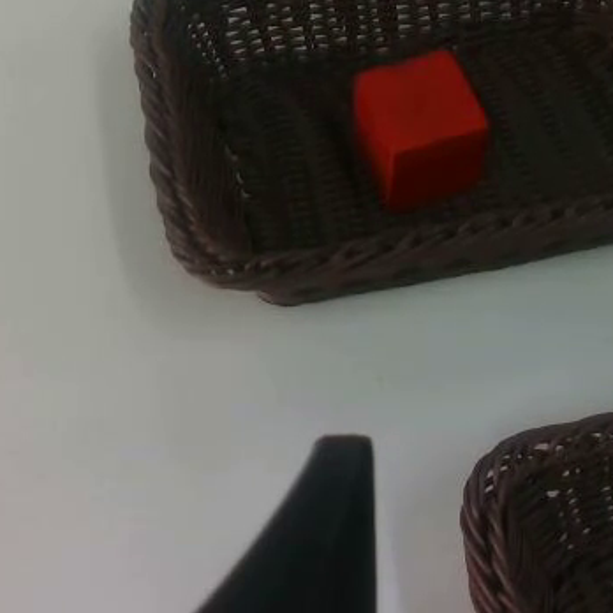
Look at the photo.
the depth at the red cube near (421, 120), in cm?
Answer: 49.1 cm
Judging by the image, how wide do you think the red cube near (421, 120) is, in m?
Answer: 0.061 m
